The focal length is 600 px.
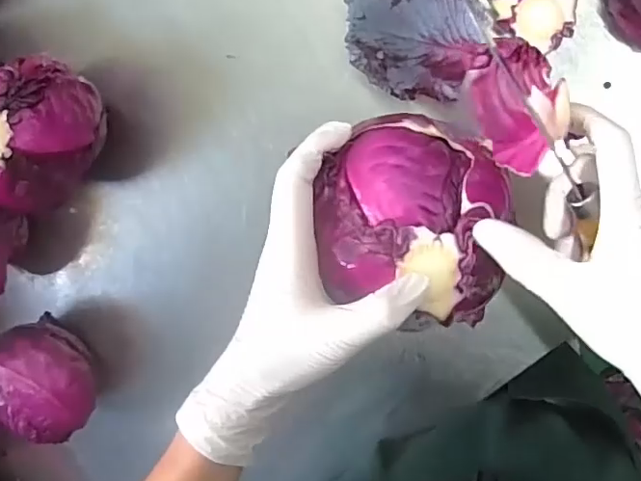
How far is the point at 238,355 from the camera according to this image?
0.304m

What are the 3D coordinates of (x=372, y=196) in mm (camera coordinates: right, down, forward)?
(25, -22, 290)

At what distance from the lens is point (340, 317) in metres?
0.283

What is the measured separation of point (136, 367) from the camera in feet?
1.579

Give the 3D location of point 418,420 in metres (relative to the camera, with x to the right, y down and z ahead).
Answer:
(0.074, 0.135, 0.429)

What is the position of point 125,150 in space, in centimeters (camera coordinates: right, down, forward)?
(-14.9, -7.1, 43.7)

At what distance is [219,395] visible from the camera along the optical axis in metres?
0.301

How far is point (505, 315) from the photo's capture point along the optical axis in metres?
0.403

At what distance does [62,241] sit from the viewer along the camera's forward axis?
46.0 cm

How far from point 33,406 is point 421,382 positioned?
0.292 meters

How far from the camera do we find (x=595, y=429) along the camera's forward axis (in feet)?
1.375

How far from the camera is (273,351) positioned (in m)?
0.294

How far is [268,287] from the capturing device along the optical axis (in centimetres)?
30.7
